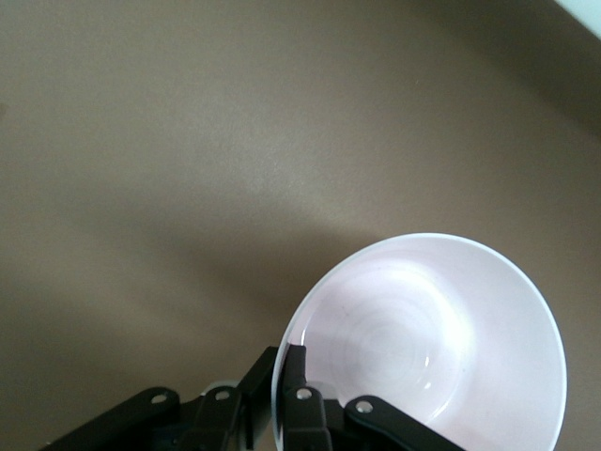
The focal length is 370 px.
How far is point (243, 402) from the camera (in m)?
0.113
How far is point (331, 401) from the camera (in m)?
0.122
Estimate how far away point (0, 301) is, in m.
0.226
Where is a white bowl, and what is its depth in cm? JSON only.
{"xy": [426, 323], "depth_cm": 19.4}
